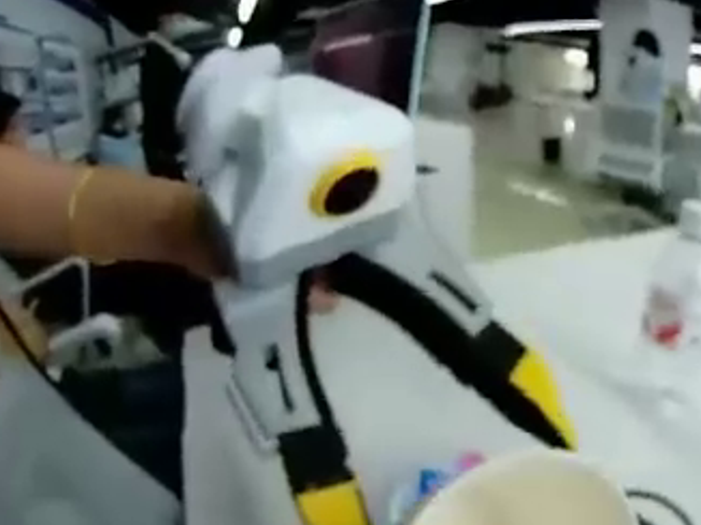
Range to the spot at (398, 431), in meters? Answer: Looks like 0.338 m.
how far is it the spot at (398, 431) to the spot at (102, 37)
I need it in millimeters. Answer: Roughly 4508 mm in a straight line.
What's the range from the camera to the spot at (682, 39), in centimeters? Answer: 368.3 cm, roughly.
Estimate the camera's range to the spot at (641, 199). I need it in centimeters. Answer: 258.0 cm, roughly.
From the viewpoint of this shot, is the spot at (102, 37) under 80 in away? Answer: no
